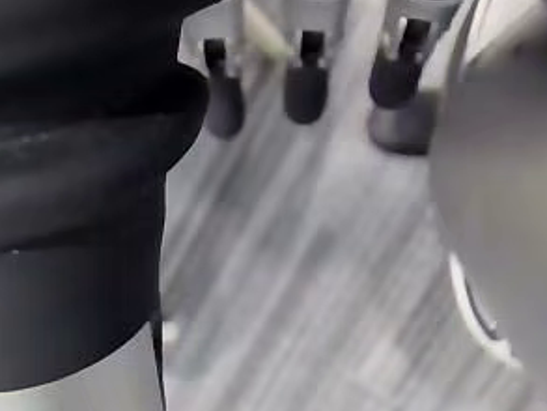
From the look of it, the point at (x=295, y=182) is 63.6 cm from the camera.
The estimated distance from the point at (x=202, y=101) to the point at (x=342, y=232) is 56.9 cm.
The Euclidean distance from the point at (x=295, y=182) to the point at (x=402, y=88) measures 45.5 cm.
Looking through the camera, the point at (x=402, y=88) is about 18.1 cm away.
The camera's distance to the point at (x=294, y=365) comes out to 63.8 cm.
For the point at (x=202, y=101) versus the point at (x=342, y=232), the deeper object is the point at (x=342, y=232).
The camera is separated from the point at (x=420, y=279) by 60.2 cm.
